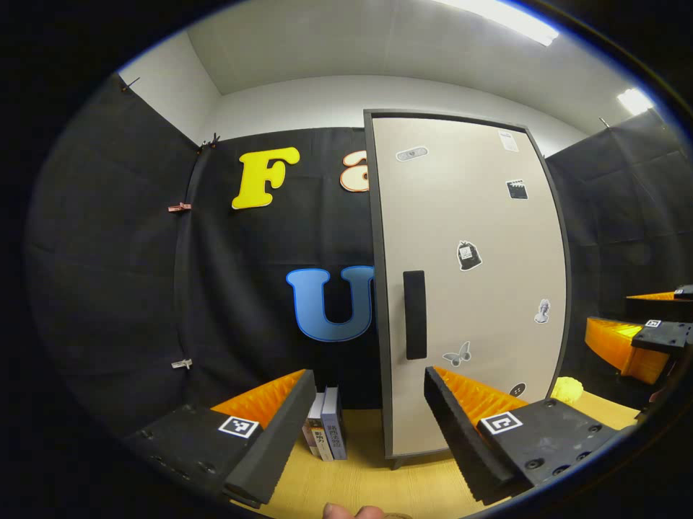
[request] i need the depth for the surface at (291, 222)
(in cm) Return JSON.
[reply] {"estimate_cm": 82.8}
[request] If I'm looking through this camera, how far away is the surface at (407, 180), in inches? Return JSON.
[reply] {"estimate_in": 13.9}
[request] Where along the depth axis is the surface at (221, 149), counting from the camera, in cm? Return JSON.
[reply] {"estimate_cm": 87.9}
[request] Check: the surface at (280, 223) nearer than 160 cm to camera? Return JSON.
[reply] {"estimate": true}
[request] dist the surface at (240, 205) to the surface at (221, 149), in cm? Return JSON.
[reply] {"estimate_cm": 40.4}
